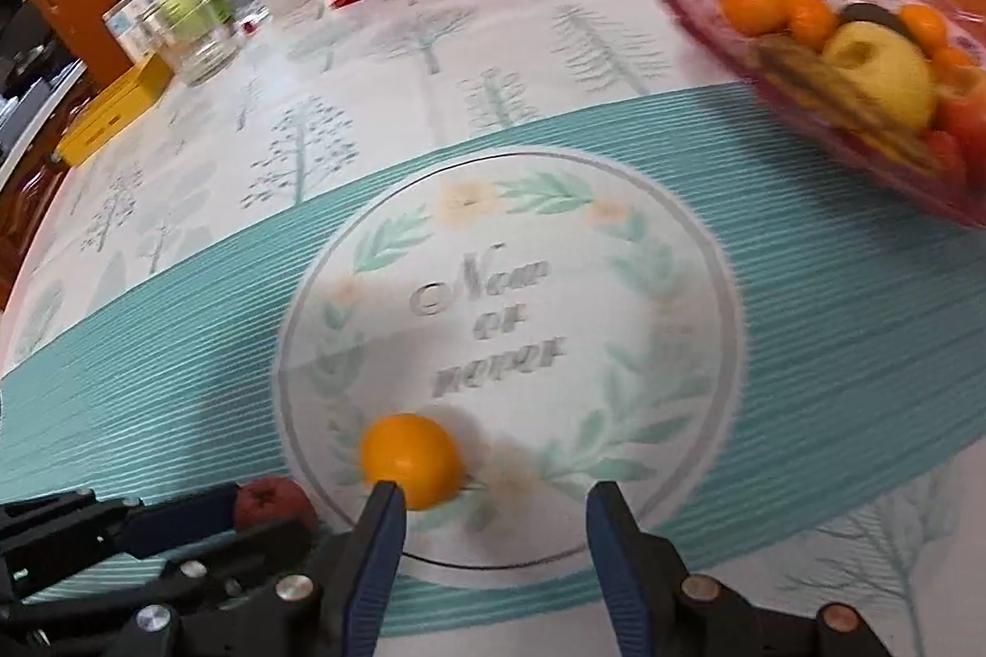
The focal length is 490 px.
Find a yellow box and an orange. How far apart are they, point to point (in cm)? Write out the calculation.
Yellow box: pixel (115, 109), depth ≈ 42.9 cm
Orange: pixel (411, 459), depth ≈ 15.2 cm
Difference across the image ≈ 58.6 cm
Depth difference = 42.9 − 15.2 = 27.7 cm
Straight-line distance = √(difference across the image² + depth difference²) = √(58.6² + 27.7²) = 64.8 cm
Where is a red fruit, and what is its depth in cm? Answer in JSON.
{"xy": [272, 501], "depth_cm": 15.7}
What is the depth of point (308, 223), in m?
0.25
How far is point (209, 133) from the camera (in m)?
0.35
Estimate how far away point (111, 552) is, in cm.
12.3
